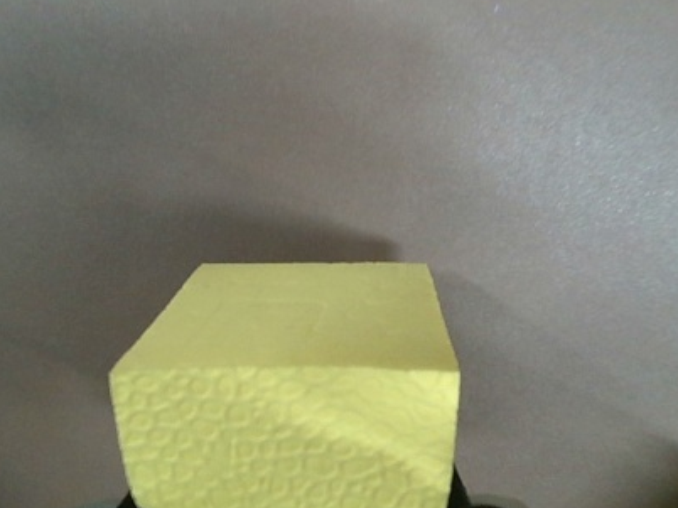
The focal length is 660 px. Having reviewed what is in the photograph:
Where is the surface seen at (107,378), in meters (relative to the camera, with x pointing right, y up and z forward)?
(-0.070, -0.038, 0.201)

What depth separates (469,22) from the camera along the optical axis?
17.2 cm

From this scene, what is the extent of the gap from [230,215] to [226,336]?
0.236 ft

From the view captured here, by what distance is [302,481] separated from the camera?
115 millimetres

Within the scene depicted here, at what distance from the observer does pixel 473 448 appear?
19.9cm

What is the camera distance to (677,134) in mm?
175

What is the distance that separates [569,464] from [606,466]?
0.011 m

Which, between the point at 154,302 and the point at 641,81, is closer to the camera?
the point at 641,81

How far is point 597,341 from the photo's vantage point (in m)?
0.190

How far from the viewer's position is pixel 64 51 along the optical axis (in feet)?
0.591

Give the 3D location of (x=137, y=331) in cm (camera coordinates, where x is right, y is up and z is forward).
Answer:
(-6.0, -2.3, 19.7)

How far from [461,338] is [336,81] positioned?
0.269 ft

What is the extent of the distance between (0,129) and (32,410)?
0.283ft

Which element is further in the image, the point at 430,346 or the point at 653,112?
the point at 653,112

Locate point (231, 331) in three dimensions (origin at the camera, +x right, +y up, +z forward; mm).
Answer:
(-20, -14, 124)

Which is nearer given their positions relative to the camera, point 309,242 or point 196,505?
point 196,505

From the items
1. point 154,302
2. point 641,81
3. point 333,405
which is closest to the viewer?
point 333,405

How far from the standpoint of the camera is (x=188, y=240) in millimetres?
190

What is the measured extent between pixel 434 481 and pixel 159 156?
0.390ft

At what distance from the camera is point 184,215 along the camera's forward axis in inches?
7.42

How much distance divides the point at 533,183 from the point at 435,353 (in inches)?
3.32

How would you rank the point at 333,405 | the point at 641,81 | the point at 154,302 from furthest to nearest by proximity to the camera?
the point at 154,302 → the point at 641,81 → the point at 333,405

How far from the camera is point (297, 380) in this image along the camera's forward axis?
10.9 cm
